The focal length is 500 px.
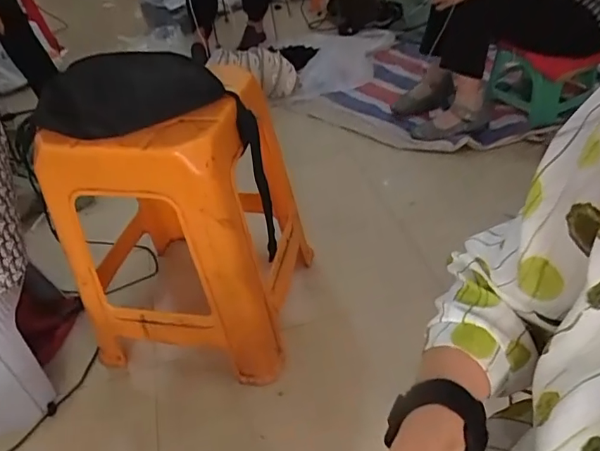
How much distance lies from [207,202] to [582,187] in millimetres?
512

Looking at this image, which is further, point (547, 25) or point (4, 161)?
point (547, 25)

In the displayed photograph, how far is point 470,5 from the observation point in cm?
120.8

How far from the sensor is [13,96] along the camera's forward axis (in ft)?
6.769

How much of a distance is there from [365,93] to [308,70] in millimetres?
219

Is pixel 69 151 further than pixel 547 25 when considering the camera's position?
No

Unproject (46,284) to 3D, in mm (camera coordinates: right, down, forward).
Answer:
(-575, 133, 1130)

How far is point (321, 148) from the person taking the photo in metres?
1.466

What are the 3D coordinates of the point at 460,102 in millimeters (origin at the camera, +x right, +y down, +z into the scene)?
(454, -348, 1414)

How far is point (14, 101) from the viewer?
6.822 feet

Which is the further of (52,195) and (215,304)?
(215,304)

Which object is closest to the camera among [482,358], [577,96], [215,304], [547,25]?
[482,358]

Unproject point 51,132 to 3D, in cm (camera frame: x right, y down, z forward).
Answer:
(-36.0, -13.4, 72.2)

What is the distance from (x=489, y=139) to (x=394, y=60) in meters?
0.608

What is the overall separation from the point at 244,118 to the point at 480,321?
534 millimetres

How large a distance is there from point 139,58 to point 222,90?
0.418 ft

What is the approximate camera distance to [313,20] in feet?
7.086

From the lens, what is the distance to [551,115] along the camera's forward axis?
1.408m

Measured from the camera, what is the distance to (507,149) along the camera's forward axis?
4.538 ft

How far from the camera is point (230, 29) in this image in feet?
8.700

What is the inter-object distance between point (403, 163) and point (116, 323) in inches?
34.56

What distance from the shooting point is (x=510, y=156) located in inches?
53.37

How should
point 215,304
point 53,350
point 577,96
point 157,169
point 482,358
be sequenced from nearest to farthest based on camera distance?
point 482,358 → point 157,169 → point 215,304 → point 53,350 → point 577,96
